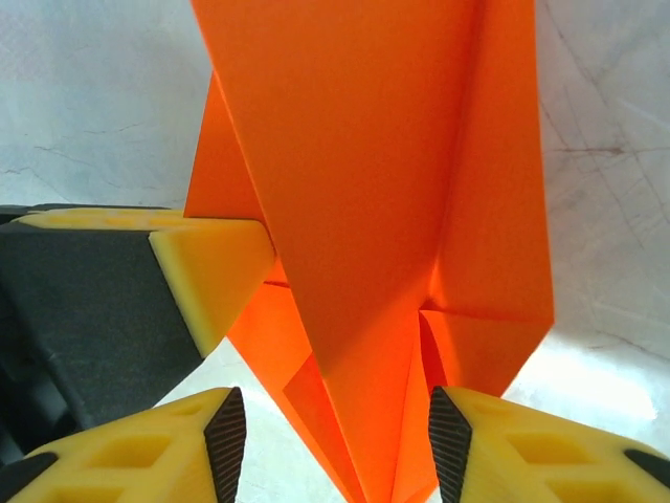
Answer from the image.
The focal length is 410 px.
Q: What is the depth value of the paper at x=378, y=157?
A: Approximately 4 in
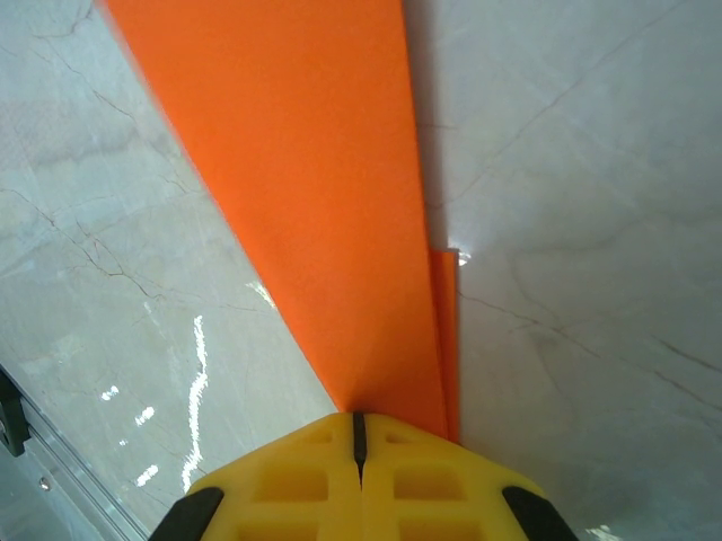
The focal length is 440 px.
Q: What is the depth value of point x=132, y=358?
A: Approximately 6 in
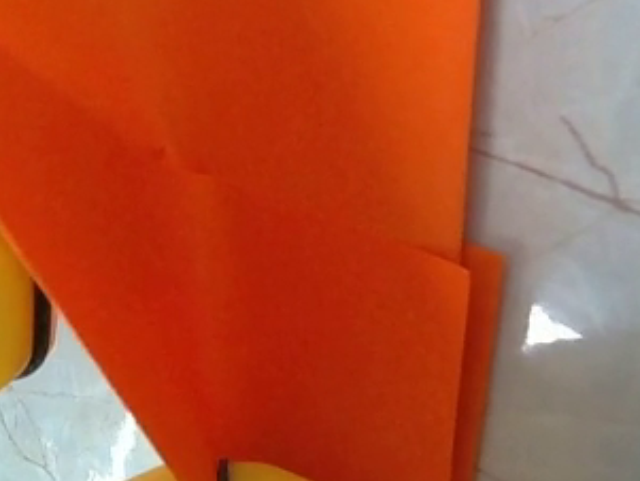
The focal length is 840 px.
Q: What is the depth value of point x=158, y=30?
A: Approximately 3 in
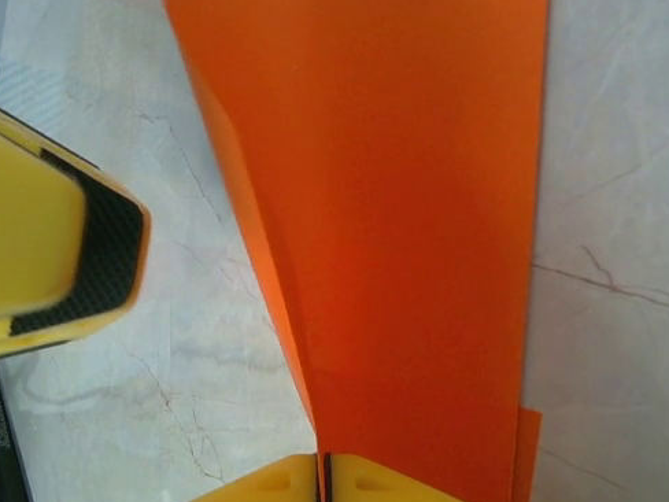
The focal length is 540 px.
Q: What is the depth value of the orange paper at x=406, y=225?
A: Approximately 4 in
